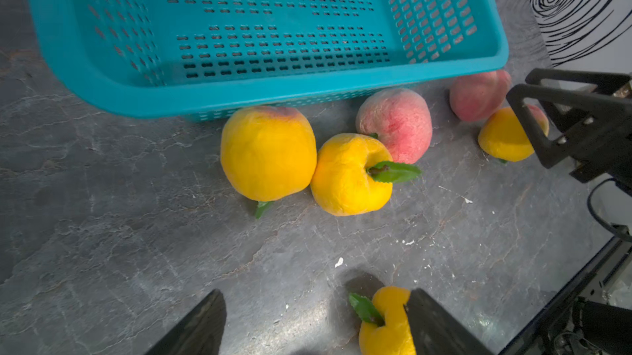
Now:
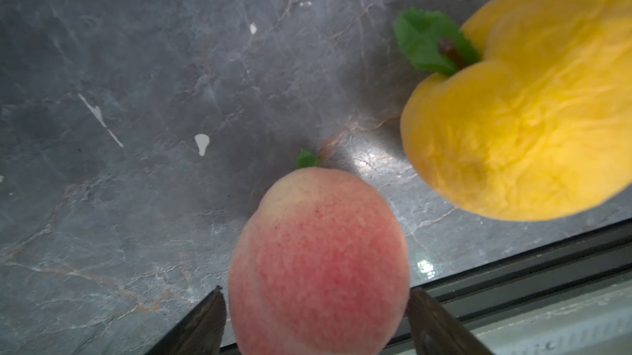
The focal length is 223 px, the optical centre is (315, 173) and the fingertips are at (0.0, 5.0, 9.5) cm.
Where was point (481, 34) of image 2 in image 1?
[381, 310]
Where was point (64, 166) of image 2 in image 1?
out of view
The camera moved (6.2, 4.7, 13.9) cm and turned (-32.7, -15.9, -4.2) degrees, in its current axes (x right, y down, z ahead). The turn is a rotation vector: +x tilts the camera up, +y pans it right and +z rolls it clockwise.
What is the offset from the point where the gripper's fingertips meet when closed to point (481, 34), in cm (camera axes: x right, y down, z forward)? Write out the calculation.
Same point in image 1: (381, 310)
Lens distortion: small, but non-square pixels can throw off triangulation
Depth ≈ 7.7 cm
Right of the camera ≈ 5.7 cm
Down from the camera ≈ -4.5 cm
From the fingertips = (right, down, depth) - fingertips = (5.7, -4.5, 7.7) - (0.0, 5.0, 9.5) = (5.7, -9.5, -1.8) cm
Between the fingers? no
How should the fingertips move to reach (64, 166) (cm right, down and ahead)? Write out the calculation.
Same point in image 1: out of view, so can't triangulate
Depth ≈ 11.0 cm
Right of the camera = (x - centre x) * depth / focal length = (64 - 315) * 11.0 / 223 = -12.4 cm
Down from the camera = (y - centre y) * depth / focal length = (166 - 173) * 11.0 / 223 = -0.3 cm
From the fingertips = (right, down, depth) - fingertips = (-12.4, -0.3, 11.0) - (0.0, 5.0, 9.5) = (-12.4, -5.3, 1.5) cm
Between the fingers? no
